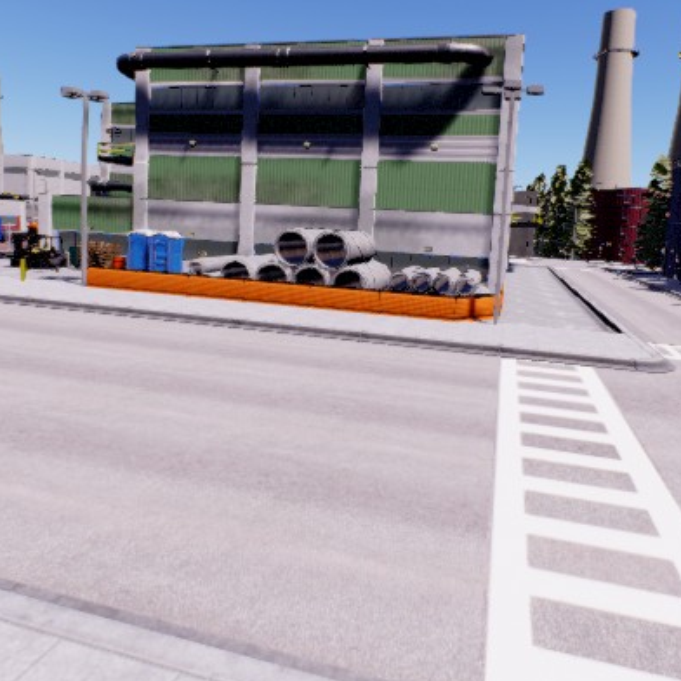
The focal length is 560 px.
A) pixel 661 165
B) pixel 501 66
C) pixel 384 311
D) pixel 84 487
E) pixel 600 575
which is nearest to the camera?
pixel 600 575

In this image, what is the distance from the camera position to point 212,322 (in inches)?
879

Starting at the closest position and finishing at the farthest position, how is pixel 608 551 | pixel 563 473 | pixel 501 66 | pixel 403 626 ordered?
1. pixel 403 626
2. pixel 608 551
3. pixel 563 473
4. pixel 501 66

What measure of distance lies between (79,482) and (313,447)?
13.0 feet

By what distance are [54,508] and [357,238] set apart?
2294cm

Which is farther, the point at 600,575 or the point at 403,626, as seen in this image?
the point at 600,575

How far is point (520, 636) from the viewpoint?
6.24 meters

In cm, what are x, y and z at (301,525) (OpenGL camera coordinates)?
(-54, -253, -819)

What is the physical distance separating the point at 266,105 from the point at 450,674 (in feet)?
112

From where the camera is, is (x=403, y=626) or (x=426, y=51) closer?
(x=403, y=626)

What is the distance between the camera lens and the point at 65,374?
1477 cm

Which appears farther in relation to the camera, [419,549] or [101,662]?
[419,549]

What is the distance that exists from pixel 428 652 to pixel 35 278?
3313cm

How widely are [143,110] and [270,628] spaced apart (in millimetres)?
37433

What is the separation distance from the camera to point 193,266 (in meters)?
31.4

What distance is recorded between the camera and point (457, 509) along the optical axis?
28.8 ft

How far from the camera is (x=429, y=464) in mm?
10315

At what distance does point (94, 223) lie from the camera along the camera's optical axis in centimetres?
3920

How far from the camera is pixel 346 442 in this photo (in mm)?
11174

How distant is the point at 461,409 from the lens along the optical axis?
1343 cm

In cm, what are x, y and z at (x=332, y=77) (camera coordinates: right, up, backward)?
(-48, 1620, -3238)

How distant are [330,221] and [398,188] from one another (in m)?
4.72

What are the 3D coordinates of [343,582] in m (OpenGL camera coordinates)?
(0.04, -2.82, -7.00)
